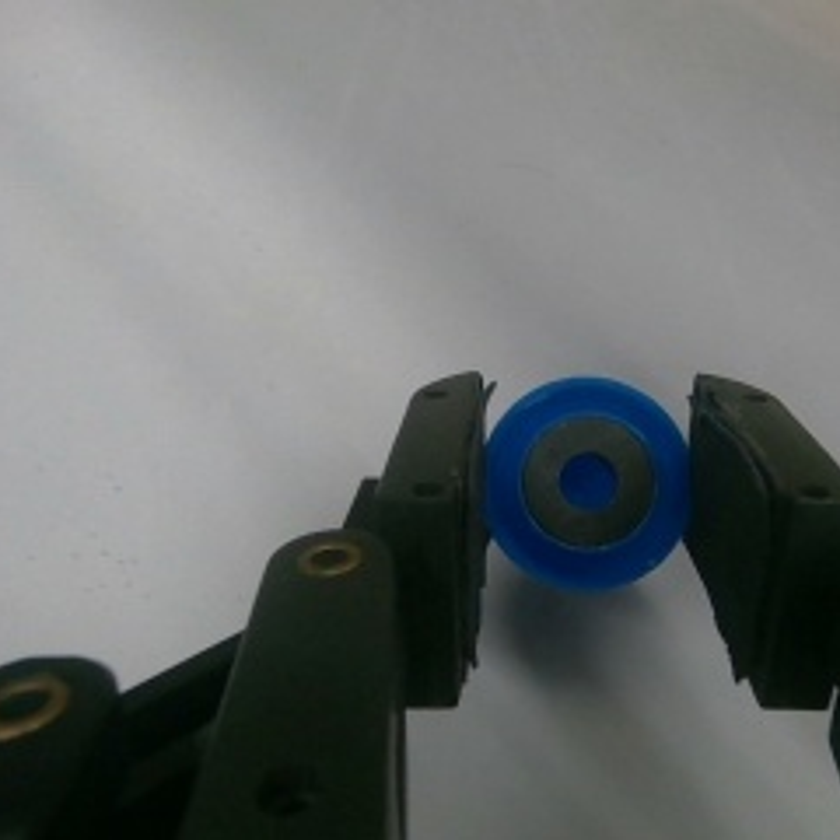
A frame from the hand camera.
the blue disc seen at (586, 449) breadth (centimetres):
2.3
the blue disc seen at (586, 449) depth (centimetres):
8.8
